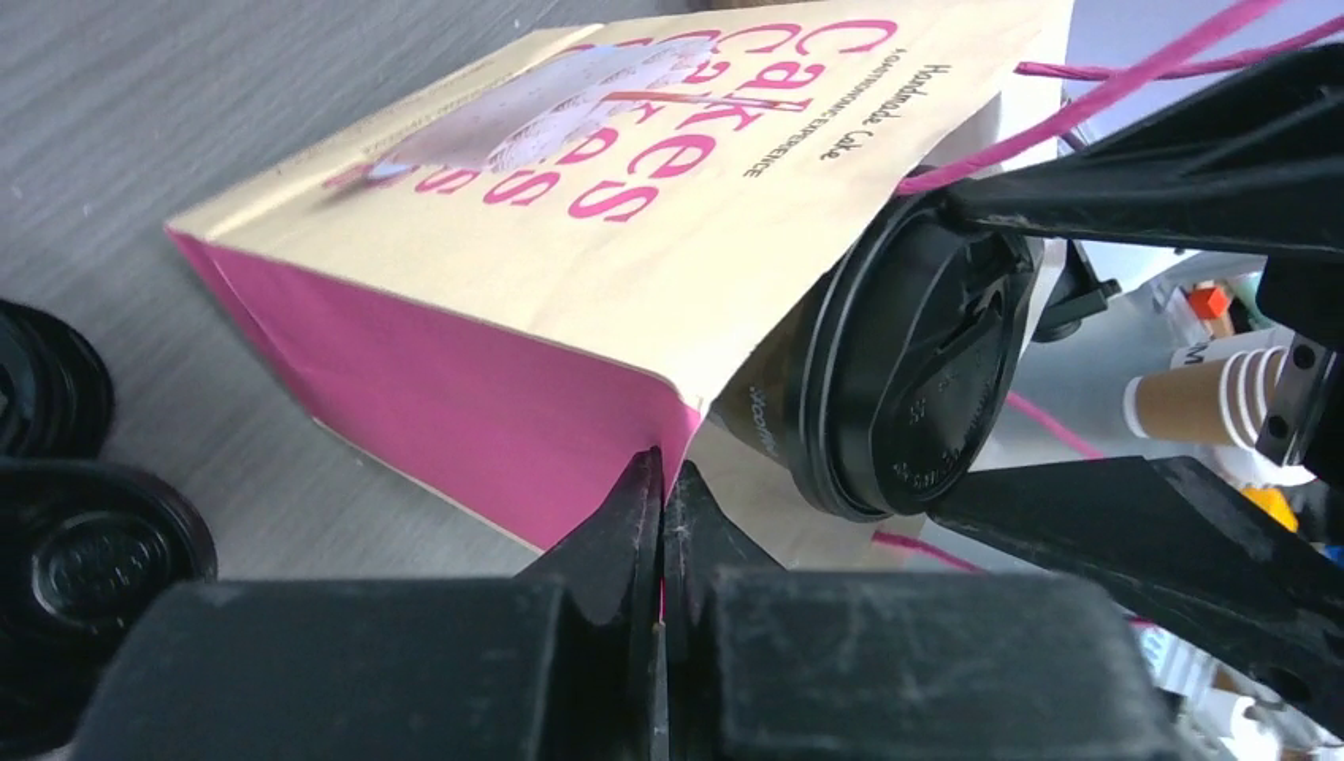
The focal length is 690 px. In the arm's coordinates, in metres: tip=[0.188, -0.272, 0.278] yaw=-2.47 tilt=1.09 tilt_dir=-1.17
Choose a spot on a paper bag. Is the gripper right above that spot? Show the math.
Paper bag: at (506, 313)
Going straight down, the gripper lands at: (452, 481)
Gap right in the image ≈ -0.033 m, after correcting for the viewing angle (in raw pixels, the point is right of the landing spot)
Gap up in the image ≈ 0.033 m
Image right, in the arm's axes = (cos(yaw), sin(yaw)) = (cos(-2.47), sin(-2.47)) = (-0.783, -0.622)
Image up, in the arm's axes = (-sin(yaw), cos(yaw)) = (0.622, -0.783)
Move = gap right × image right + gap up × image up = -0.033 × (-0.783, -0.622) + 0.033 × (0.622, -0.783) = (0.046, -0.005) m
Goal = tip + move = (0.188, -0.272) + (0.046, -0.005) = (0.234, -0.277) m
Distance to move = √(0.046² + (-0.005)²) = 0.046 m
Lined up (within 0.02 m)? 0.046 ≥ 0.02, so no
